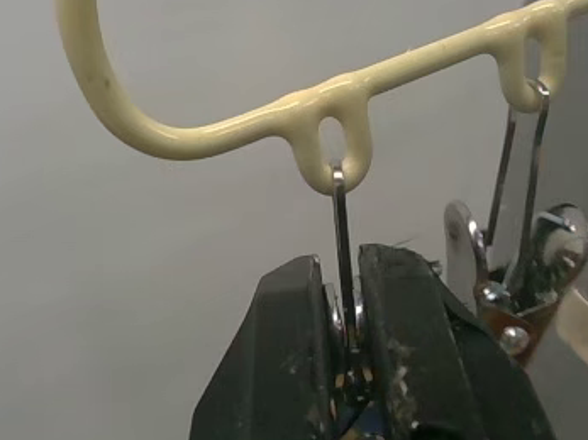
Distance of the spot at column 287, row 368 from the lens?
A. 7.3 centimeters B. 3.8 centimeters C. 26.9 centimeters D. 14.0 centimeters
A. 7.3 centimeters
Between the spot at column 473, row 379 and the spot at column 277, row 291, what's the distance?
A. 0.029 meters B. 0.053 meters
A. 0.029 meters
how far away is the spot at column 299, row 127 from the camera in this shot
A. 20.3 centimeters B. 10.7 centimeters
B. 10.7 centimeters
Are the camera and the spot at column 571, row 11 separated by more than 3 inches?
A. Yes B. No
A. Yes
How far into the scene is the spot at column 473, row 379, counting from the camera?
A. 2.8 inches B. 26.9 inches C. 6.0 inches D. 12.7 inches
A. 2.8 inches
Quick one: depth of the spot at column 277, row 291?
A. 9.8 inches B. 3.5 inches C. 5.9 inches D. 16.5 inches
B. 3.5 inches
